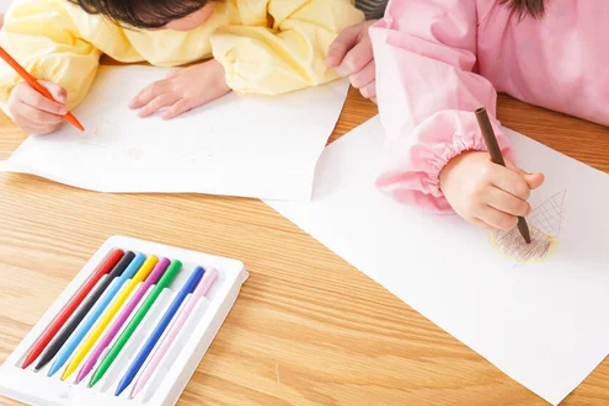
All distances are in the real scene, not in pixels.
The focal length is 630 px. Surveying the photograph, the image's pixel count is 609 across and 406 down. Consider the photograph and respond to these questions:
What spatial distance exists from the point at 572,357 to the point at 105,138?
0.53 m

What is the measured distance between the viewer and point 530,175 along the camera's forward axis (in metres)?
0.48

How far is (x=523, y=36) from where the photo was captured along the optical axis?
24.5 inches

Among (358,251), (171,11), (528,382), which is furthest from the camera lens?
(171,11)

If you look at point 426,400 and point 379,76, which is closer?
point 426,400

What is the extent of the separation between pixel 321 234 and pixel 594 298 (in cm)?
22

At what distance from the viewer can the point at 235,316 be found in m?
0.50

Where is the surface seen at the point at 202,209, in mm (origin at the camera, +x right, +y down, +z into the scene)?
(-97, 6, 603)

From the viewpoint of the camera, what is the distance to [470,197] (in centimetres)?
50

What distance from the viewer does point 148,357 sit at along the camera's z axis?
47 centimetres

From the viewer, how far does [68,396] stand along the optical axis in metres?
0.46

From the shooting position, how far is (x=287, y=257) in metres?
0.54

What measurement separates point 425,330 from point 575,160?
0.22 m

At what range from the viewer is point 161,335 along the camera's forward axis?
1.59 ft

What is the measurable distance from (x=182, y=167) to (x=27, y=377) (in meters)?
0.25

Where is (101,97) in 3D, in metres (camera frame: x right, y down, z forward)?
(-0.25, -0.13, 0.78)

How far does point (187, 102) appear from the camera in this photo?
2.38 ft

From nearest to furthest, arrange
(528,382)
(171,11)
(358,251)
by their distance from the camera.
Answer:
(528,382), (358,251), (171,11)

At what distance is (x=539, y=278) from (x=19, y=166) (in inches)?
20.9

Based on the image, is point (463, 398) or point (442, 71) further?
point (442, 71)

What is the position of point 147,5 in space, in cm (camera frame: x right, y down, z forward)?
(-15, -18, 59)

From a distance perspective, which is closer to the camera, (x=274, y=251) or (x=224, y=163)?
(x=274, y=251)

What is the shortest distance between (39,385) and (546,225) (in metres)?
0.41
